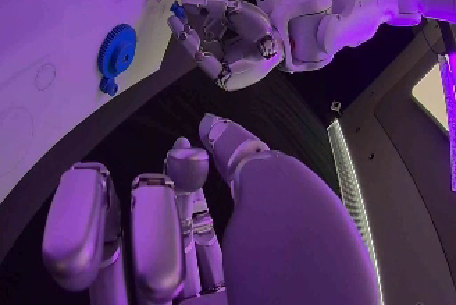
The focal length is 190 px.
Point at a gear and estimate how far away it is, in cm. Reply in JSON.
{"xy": [114, 50], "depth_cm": 17.9}
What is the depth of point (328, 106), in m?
2.534
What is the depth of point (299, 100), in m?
2.292
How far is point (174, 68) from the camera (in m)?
0.449
